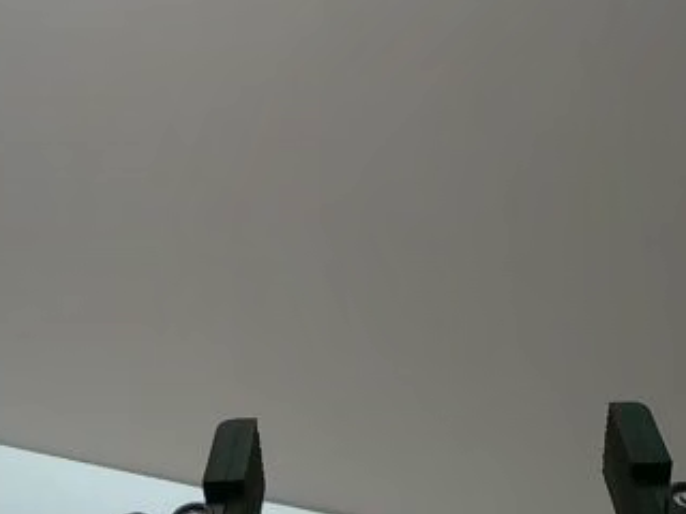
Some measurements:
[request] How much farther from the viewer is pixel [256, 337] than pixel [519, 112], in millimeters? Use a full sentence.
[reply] Pixel [256, 337] sits deeper in the scene than pixel [519, 112], by 120 mm.
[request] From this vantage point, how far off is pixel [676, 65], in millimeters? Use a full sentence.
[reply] The z-distance from the camera to pixel [676, 65] is 446 mm.
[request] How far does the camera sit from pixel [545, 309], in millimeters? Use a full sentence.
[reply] Looking through the camera, pixel [545, 309] is about 515 mm away.
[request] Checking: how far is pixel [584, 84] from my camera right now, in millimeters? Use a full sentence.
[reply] Measured from the camera, pixel [584, 84] is 471 mm away.
